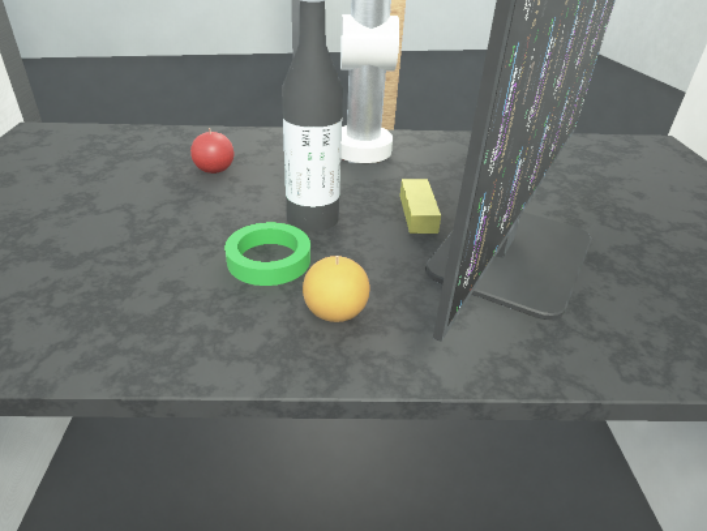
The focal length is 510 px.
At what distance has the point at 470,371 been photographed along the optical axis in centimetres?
51.8

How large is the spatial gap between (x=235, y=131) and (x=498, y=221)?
672 mm

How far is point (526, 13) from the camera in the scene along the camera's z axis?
1.049 ft

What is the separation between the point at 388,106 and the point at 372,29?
1725mm

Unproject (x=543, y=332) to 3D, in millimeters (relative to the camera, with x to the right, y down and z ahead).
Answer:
(208, 73, 571)

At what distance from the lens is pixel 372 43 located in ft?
2.61

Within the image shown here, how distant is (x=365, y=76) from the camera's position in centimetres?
83.3

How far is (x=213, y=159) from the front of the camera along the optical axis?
811 millimetres

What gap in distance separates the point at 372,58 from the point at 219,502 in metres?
0.92

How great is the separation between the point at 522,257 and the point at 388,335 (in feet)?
0.76

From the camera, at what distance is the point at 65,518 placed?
3.345 feet

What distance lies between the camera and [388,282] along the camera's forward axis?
2.069ft

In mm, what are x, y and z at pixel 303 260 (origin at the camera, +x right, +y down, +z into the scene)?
(-62, -6, 626)

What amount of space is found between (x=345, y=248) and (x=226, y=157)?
280 mm

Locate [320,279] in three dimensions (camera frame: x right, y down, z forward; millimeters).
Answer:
(-35, 15, 531)

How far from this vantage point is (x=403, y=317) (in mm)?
579

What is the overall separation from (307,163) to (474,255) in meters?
0.30

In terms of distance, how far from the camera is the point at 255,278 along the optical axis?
609 mm

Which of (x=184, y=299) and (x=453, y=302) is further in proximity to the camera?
(x=184, y=299)
